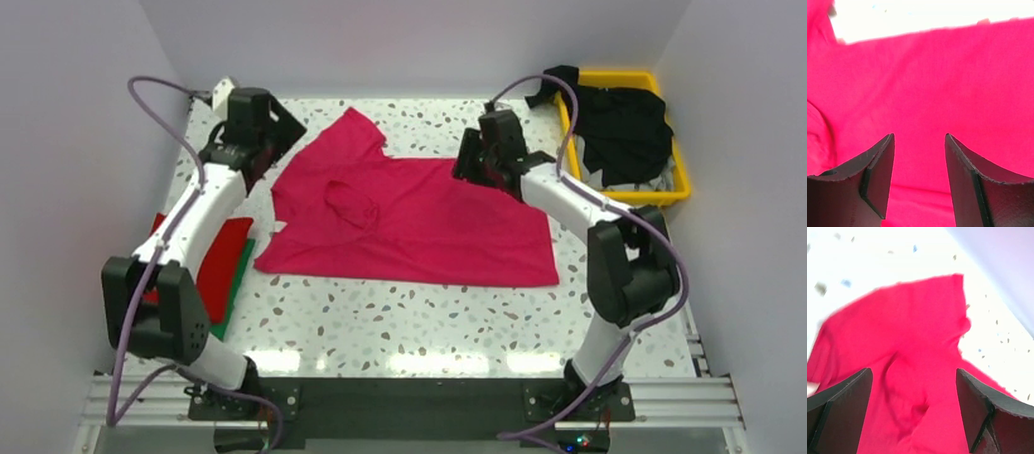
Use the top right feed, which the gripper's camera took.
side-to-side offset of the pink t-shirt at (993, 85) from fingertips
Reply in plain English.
The lateral offset of the pink t-shirt at (993, 85) from the gripper fingertips is 8.3 centimetres right.
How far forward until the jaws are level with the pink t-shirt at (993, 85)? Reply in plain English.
Measured along the approach axis, the fingertips are short of the pink t-shirt at (993, 85) by 8.1 centimetres.
